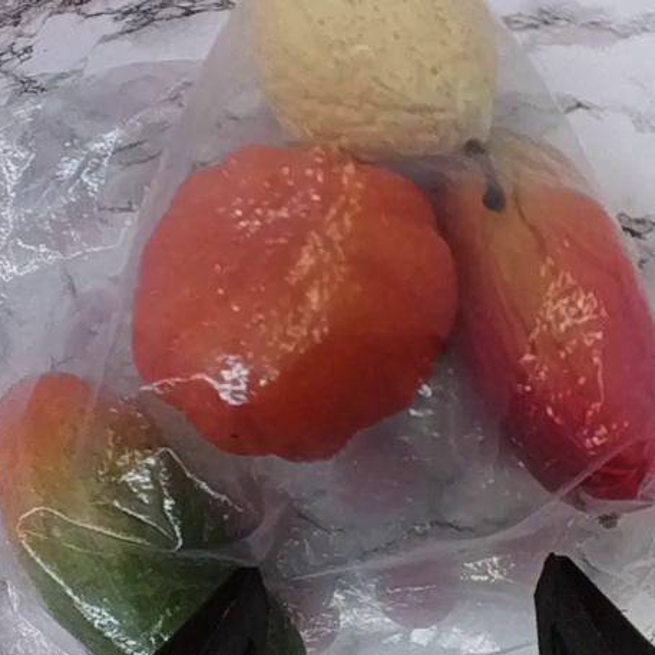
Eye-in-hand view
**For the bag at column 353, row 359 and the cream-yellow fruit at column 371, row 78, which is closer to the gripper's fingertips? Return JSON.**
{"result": "bag"}

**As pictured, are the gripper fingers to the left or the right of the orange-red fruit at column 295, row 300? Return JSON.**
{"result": "right"}

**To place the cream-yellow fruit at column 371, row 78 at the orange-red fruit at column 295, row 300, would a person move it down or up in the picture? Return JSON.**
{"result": "down"}

